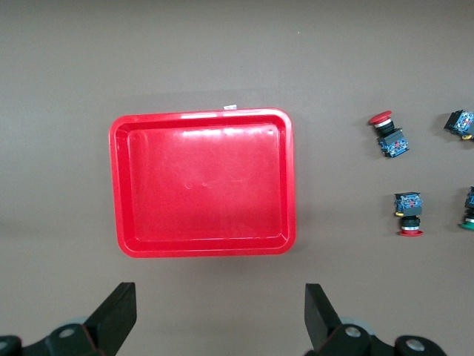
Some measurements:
1. Estimate the red tray at pixel (204, 181)'s real width, not how big it looks in the image. Reply in plain English.
32.8 centimetres or so.
